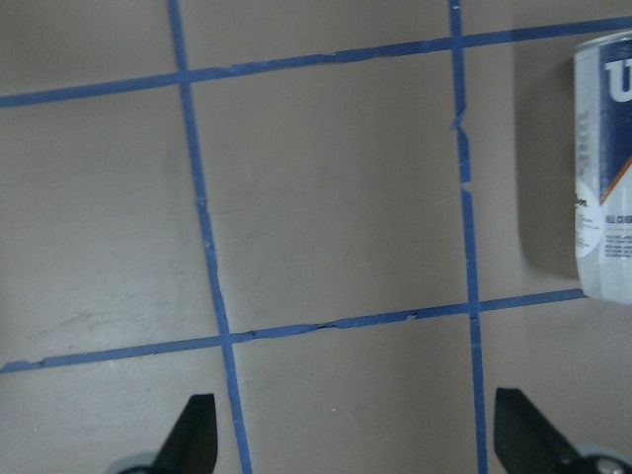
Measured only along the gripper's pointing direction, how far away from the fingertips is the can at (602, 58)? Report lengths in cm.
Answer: 19.9
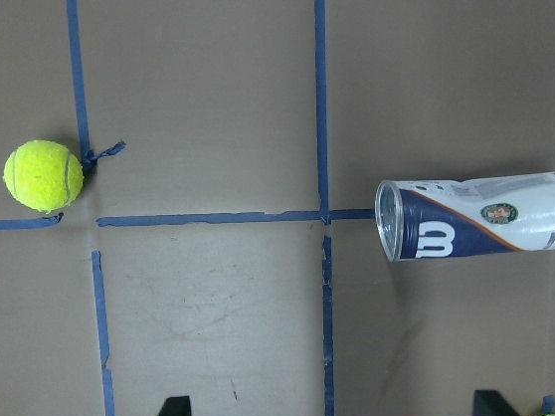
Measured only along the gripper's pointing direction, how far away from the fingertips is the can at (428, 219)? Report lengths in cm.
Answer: 23.6
